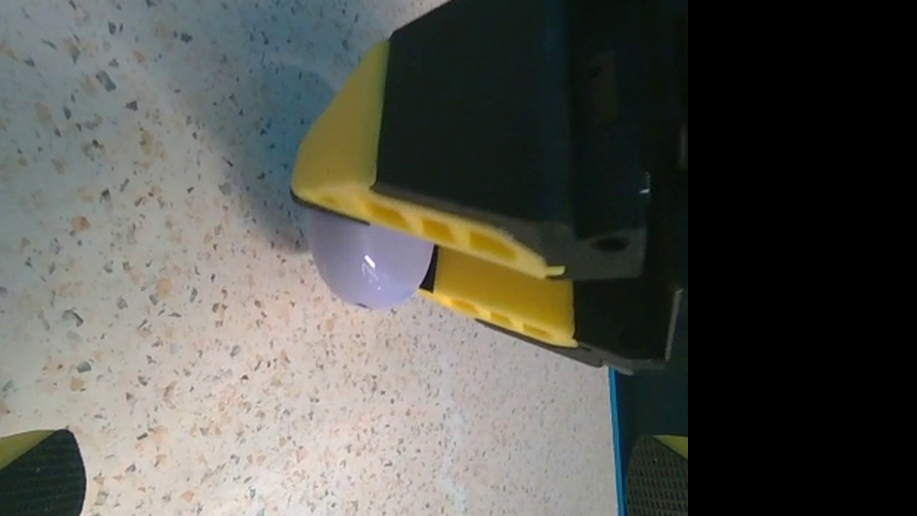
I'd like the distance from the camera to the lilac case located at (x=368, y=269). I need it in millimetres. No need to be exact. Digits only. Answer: 145
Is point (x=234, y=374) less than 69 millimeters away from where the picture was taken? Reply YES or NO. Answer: NO
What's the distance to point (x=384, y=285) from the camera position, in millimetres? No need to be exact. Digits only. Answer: 150
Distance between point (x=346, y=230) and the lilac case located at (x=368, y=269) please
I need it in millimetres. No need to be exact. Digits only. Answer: 12
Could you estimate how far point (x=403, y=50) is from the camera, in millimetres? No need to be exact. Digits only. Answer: 114
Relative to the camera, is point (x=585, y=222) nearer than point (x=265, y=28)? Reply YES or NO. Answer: YES
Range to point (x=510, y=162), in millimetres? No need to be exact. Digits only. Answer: 93
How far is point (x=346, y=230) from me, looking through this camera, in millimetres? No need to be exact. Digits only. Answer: 141
